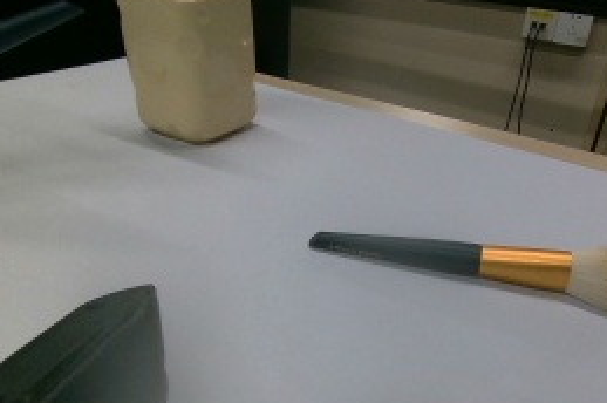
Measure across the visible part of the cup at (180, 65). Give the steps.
Real span ≈ 9.6 cm
Edge pixels: (130, 65), (254, 65)
Span in the image = 254 - 130 = 124 px
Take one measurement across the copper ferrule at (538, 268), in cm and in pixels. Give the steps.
Real span ≈ 4.5 cm
Edge pixels: (482, 263), (570, 271)
Span in the image = √((570 - 482)² + (271 - 263)²) = 88 px
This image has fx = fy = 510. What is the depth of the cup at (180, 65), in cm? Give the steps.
Distance from the camera = focal length × real span / span in the image = 510 × 9.6 / 124 = 39.5 cm
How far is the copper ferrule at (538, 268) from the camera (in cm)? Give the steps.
Distance from the camera = focal length × real span / span in the image = 510 × 4.5 / 88 = 26.1 cm
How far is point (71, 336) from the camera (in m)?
0.070
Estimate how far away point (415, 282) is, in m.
0.276
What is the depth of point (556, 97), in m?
1.402
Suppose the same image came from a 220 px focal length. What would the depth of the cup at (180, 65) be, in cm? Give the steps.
Distance from the camera = focal length × real span / span in the image = 220 × 9.6 / 124 = 17.0 cm
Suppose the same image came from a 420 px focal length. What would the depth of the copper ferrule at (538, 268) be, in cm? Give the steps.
Distance from the camera = focal length × real span / span in the image = 420 × 4.5 / 88 = 21.5 cm
